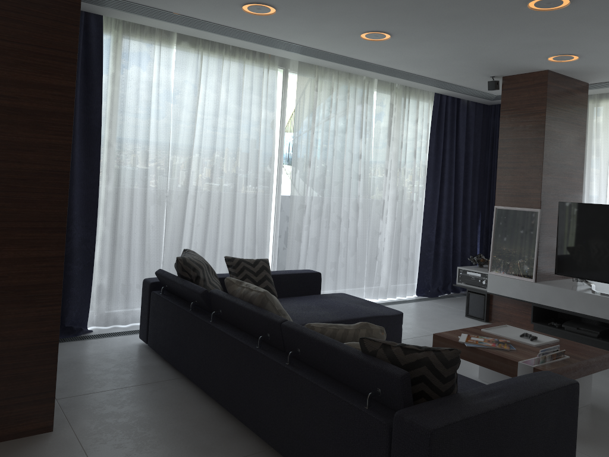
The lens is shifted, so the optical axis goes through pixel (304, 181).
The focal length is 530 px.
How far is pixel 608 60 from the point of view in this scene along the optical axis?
461 centimetres

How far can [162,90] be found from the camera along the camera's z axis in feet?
15.2

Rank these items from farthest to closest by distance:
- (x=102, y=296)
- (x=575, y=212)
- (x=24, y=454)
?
(x=575, y=212) → (x=102, y=296) → (x=24, y=454)

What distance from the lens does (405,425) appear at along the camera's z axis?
1.84 metres

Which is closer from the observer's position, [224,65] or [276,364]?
[276,364]

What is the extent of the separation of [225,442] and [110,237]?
2317mm

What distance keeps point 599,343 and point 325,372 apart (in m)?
3.33

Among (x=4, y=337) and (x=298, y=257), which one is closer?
(x=4, y=337)

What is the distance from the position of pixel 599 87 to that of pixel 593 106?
20.6 inches

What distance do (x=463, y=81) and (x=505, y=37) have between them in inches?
66.2

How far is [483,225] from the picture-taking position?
23.6 ft

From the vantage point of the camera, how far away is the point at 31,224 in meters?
2.51

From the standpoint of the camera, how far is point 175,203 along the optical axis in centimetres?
476

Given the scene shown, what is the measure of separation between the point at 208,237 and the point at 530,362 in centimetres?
294

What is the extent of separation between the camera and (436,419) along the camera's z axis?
183cm

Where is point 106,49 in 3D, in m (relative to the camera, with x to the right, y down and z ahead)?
(-1.64, -1.09, 4.34)

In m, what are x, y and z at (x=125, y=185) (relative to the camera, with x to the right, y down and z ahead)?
(-1.53, 0.04, 4.49)

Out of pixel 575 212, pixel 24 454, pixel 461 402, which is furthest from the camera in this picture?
pixel 575 212

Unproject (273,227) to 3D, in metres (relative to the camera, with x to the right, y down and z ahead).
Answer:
(-0.32, 0.47, 5.44)

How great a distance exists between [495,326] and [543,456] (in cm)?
176

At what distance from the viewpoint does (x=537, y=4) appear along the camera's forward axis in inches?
133

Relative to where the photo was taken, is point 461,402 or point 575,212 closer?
point 461,402

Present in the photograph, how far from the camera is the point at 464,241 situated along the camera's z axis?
23.1ft
